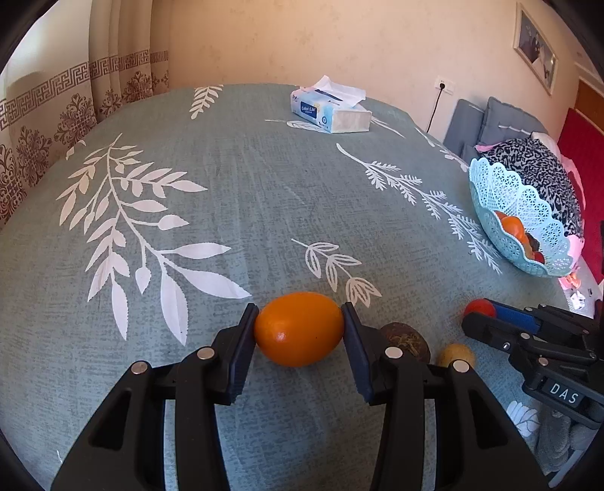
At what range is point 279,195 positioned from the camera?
0.214 metres

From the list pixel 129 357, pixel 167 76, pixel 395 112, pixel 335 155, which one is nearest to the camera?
pixel 129 357

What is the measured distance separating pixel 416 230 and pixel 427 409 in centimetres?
16.5

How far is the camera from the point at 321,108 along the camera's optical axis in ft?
1.044

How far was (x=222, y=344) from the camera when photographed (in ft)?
0.281

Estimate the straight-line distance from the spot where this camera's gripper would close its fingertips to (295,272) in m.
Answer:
0.036

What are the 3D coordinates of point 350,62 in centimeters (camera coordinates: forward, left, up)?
(86.1, -25.7, 93.0)

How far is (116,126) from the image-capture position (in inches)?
11.64

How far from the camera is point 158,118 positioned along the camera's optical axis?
0.321 meters

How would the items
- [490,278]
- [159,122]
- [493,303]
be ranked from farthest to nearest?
[159,122], [490,278], [493,303]

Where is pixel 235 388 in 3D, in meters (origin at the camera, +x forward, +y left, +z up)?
(0.069, 0.022, -0.048)

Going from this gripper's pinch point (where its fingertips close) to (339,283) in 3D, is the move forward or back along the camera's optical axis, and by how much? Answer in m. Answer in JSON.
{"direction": "forward", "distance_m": 0.030}

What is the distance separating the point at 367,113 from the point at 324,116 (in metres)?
0.078

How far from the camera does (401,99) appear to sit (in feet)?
3.422

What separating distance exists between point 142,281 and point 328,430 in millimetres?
149

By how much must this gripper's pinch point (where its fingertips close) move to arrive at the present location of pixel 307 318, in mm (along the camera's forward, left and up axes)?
(-31, -4, 5)

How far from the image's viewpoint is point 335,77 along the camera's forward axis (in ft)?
2.997

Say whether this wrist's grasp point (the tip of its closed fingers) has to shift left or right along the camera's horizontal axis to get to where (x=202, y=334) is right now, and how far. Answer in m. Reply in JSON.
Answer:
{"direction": "left", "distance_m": 0.057}

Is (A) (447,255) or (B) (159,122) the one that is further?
(B) (159,122)

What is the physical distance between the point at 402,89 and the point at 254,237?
1368 millimetres

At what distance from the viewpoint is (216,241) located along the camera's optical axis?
16.9 centimetres

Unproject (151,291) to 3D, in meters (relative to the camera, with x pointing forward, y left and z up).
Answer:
(0.133, 0.100, -0.028)

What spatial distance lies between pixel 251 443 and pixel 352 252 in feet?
0.493

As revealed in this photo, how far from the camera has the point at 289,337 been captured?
0.096 meters

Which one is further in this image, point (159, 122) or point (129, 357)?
point (159, 122)

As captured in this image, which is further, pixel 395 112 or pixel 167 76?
pixel 167 76

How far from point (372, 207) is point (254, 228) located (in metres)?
0.119
